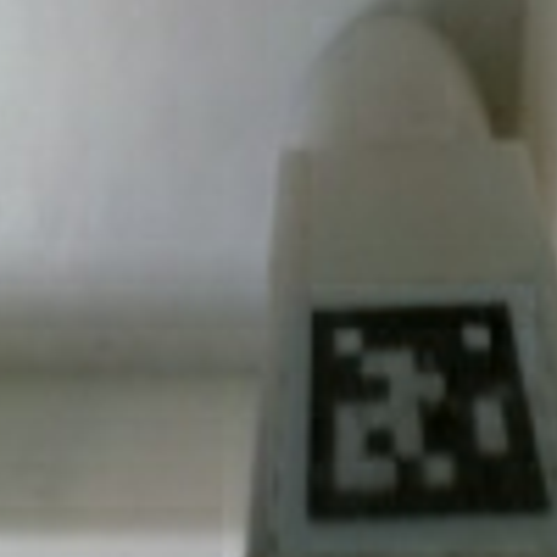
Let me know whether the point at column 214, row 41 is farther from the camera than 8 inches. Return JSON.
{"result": false}
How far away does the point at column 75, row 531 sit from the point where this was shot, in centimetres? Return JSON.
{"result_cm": 13.2}
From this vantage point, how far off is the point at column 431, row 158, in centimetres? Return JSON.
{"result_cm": 9.8}
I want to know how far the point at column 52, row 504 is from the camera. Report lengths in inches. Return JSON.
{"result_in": 5.3}
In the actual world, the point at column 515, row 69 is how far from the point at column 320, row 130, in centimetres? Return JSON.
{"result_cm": 3.1}
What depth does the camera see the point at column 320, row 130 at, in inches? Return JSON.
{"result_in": 5.1}
